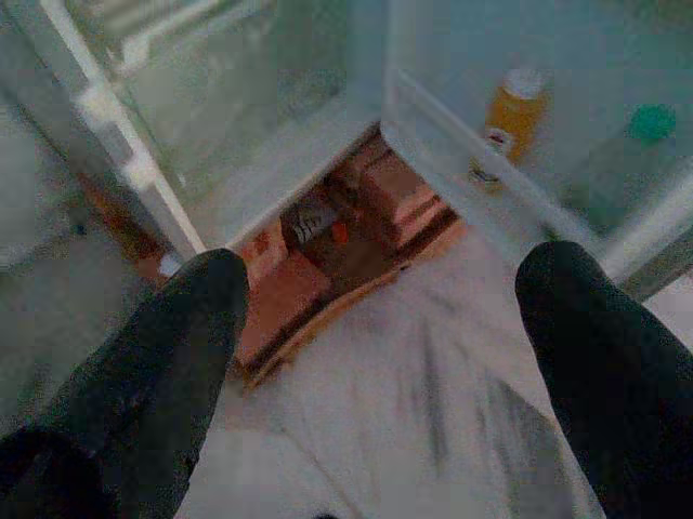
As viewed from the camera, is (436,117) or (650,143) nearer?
(650,143)

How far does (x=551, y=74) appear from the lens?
1.282ft

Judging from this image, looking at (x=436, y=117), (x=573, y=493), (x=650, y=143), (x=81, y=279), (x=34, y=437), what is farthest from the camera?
(x=81, y=279)

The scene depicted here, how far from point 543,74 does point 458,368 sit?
1.724ft

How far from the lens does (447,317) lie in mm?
812

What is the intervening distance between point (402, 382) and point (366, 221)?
0.300m

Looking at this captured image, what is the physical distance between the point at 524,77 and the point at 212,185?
380 millimetres

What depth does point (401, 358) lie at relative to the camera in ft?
2.560

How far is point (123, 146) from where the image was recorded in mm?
343

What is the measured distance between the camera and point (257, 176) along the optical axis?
0.574 metres

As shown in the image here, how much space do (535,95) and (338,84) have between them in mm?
293

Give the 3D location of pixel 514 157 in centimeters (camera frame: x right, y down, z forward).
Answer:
(17.3, -10.4, 45.0)

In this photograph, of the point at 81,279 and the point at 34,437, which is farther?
the point at 81,279

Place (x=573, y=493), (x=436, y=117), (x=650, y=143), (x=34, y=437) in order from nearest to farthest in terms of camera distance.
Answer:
(x=34, y=437) → (x=650, y=143) → (x=436, y=117) → (x=573, y=493)

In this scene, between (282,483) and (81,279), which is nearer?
(282,483)

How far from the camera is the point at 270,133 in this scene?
579mm

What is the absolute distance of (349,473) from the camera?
2.296ft

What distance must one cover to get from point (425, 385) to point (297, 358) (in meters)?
0.229

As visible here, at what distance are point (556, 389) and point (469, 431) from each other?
2.352ft

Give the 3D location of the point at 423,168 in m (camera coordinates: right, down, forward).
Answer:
(0.104, -0.122, 0.594)

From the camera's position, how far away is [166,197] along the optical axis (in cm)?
41.8

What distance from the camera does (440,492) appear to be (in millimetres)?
689

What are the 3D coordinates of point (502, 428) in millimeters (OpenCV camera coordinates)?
(261, 287, 732)
